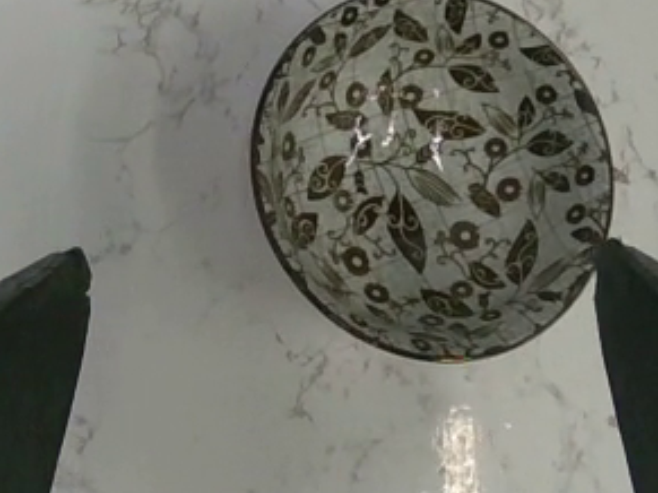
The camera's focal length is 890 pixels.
As the crow flies, the surface at (310, 263) to the surface at (611, 476) is 14.2 centimeters.
From the lens, the surface at (611, 476) is about 33.1 centimeters away.
Going straight from the surface at (564, 222) to the surface at (297, 396) covers 10.7 centimeters.
The surface at (297, 396) sits 30.8 centimeters from the camera.
